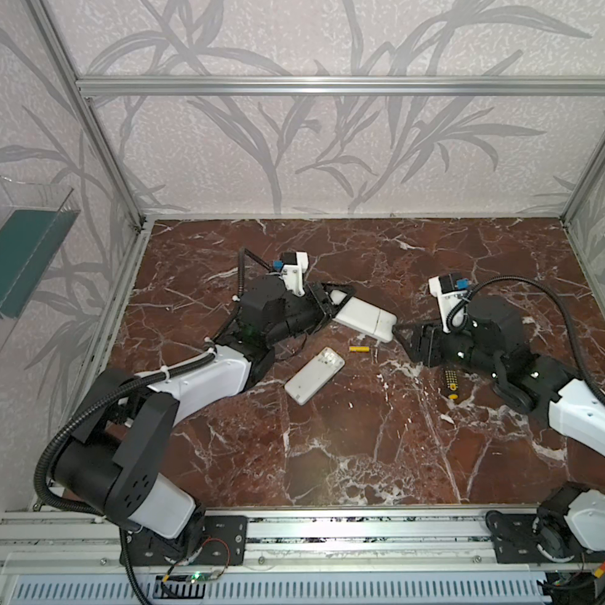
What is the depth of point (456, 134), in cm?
110.0
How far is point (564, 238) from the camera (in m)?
1.215
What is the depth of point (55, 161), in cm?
94.3
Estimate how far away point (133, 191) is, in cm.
121.0
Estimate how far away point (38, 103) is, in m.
0.883
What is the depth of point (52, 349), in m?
0.927
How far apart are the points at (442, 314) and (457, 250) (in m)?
0.495
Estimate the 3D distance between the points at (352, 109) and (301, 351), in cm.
57.9
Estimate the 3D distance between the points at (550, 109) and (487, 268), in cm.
39.9
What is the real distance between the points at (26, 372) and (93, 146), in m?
0.522
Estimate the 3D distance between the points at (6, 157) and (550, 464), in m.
1.133
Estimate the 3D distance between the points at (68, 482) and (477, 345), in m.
0.519
